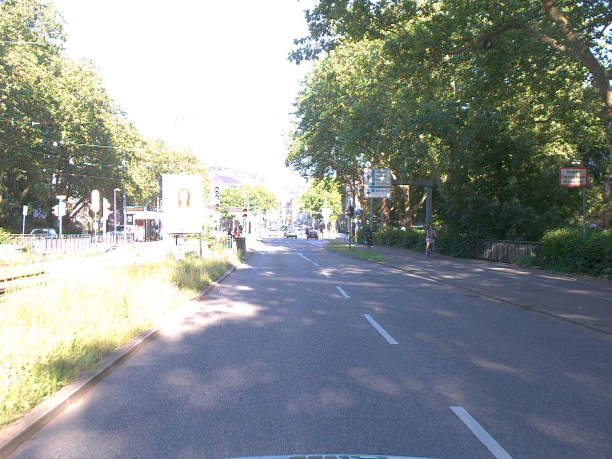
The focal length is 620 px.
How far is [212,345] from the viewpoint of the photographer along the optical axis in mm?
8340

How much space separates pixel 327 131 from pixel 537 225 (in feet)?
93.0

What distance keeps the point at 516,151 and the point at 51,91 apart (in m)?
33.9

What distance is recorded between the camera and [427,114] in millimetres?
28072

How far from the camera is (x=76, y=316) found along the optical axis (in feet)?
27.8

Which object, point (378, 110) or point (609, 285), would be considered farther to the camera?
point (378, 110)

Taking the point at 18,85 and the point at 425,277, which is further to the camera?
the point at 18,85

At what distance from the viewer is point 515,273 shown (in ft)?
70.7

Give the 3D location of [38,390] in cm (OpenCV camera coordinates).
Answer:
(-228, 131, 526)

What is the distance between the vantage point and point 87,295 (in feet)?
31.5

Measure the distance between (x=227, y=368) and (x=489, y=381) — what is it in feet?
9.35

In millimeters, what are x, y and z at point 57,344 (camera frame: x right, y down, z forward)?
(-2737, 1205, 6810)

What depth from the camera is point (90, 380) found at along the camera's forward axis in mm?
6018

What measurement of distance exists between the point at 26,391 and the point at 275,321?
5.67m

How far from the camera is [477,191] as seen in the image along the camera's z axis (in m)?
30.0

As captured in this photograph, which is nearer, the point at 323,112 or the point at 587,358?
the point at 587,358

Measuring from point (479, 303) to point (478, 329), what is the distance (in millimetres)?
4272

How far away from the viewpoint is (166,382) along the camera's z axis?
6342 mm

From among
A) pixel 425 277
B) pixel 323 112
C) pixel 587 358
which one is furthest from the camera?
pixel 323 112

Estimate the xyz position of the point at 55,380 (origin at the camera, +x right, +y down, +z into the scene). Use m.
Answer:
(-2.34, 1.34, 5.78)

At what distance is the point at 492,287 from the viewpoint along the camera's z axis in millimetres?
17191

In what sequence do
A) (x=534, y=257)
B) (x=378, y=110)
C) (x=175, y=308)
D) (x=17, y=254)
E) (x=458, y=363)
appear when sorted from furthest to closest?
1. (x=378, y=110)
2. (x=17, y=254)
3. (x=534, y=257)
4. (x=175, y=308)
5. (x=458, y=363)

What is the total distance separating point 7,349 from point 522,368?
559cm
